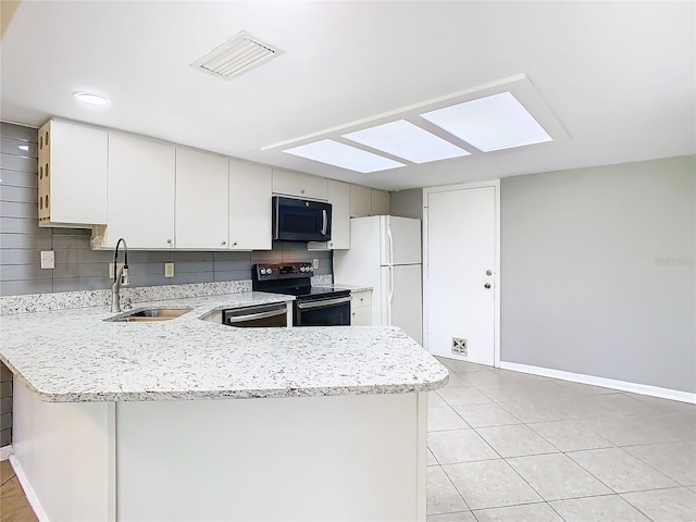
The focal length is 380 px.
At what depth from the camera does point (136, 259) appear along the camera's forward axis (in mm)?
2904

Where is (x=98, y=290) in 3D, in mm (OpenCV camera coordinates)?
(-1787, 214, 2689)

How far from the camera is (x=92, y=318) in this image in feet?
7.22

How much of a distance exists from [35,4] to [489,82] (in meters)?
1.83

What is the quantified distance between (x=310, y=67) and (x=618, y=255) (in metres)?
3.33

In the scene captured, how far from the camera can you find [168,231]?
279 centimetres

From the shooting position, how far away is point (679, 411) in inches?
118

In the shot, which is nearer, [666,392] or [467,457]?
[467,457]

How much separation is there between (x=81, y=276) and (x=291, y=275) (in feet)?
6.26

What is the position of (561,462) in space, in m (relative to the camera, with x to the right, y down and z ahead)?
(1.30, 1.23, 2.29)

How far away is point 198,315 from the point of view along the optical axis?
2322 mm

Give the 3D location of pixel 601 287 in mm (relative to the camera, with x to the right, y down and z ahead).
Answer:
(2419, 254, 3578)

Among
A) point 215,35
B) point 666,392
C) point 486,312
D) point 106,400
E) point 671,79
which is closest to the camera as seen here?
point 106,400

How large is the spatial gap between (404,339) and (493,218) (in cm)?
311

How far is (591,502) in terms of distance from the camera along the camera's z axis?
192 centimetres

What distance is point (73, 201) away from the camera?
7.60 ft

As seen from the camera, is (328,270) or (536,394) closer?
(536,394)

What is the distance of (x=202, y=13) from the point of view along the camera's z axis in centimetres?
130

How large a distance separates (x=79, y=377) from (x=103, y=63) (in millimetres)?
1353

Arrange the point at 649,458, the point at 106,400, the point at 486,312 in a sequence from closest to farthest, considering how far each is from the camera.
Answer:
1. the point at 106,400
2. the point at 649,458
3. the point at 486,312

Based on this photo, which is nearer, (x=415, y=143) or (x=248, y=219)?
(x=415, y=143)

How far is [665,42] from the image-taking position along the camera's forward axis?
1483mm

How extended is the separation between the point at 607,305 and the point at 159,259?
4.04 meters
